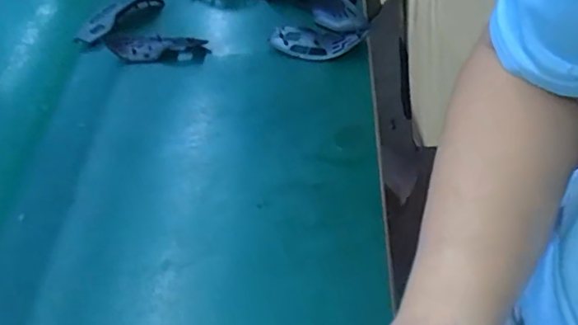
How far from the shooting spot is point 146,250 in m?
0.391

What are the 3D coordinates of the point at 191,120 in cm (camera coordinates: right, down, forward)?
(-8.7, -3.8, 47.2)

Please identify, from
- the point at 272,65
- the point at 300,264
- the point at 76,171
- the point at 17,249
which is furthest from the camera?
the point at 272,65

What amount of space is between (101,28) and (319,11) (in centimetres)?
23.4

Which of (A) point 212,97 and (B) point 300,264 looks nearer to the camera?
(B) point 300,264

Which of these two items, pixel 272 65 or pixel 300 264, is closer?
pixel 300 264

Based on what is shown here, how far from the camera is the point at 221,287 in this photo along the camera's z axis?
0.368 m

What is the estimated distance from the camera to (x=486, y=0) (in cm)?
56.2

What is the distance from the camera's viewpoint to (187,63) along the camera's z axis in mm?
526

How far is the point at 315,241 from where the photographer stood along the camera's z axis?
1.241ft

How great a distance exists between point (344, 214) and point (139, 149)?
0.616ft

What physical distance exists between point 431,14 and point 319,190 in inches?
11.18

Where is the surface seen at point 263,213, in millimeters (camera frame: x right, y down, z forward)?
(-20, 39, 404)

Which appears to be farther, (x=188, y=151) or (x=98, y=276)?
(x=188, y=151)

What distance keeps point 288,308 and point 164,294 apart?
3.50 inches

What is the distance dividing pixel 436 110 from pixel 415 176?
0.623m

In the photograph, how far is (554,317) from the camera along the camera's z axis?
0.341 meters

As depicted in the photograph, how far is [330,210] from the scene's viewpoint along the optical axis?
39.2cm

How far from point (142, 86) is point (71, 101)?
0.070 metres

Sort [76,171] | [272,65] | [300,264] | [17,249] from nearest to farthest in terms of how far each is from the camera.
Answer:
1. [300,264]
2. [17,249]
3. [76,171]
4. [272,65]

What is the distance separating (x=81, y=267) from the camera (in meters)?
0.389

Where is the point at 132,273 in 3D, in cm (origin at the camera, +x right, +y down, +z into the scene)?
(-11.3, 8.0, 38.2)

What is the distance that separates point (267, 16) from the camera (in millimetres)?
555
